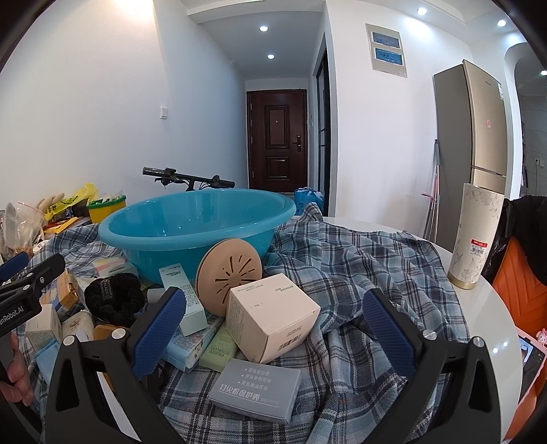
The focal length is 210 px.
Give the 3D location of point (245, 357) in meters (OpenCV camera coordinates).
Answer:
(-0.026, 0.120, 0.169)

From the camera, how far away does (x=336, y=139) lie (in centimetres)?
145.2

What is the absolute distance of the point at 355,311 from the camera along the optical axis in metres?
0.193

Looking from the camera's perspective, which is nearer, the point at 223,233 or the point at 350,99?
the point at 223,233

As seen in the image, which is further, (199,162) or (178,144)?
(199,162)

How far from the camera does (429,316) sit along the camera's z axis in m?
0.186

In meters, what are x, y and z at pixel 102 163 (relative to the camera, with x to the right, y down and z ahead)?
(-0.846, -0.322, 0.753)

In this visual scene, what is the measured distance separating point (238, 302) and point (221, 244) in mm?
58

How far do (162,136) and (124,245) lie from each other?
1420mm

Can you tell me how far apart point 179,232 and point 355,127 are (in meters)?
1.462

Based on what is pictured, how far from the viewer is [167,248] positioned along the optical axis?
19.3 cm

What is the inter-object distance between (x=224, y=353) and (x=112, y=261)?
22.9 cm

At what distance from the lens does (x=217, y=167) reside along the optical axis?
98.04 inches

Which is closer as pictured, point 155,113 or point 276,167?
point 155,113

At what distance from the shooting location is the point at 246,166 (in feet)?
13.293

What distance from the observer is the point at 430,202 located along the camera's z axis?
4.157 ft

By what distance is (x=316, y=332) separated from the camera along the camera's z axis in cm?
17.3

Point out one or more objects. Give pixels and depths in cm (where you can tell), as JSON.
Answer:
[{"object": "white tabletop", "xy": [492, 328]}, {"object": "flat grey box", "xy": [256, 389], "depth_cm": 12.3}, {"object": "cream cube-shaped carton", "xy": [270, 318], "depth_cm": 14.8}, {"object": "tan round slotted disc", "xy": [229, 277], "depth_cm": 19.8}, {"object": "blue plaid cloth", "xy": [359, 273], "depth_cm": 30.0}]
